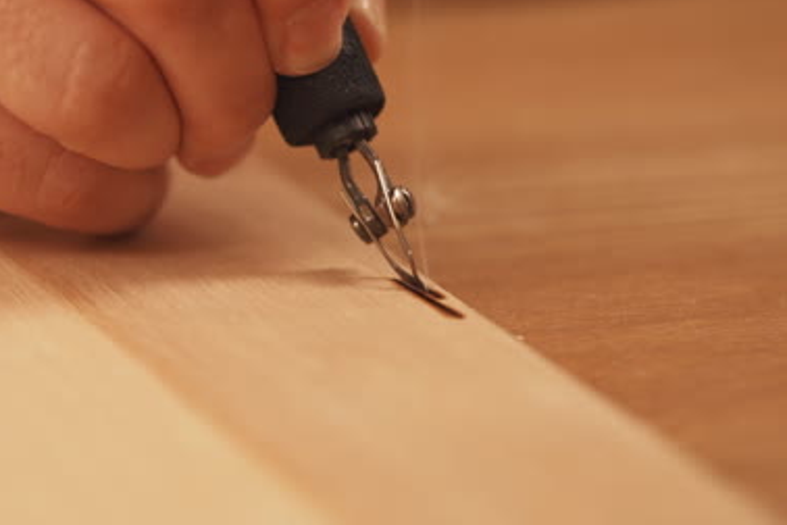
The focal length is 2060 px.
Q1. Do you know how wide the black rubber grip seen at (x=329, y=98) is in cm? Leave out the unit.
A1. 1.8

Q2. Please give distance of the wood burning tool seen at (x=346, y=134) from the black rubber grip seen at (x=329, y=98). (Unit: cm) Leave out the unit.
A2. 0.7

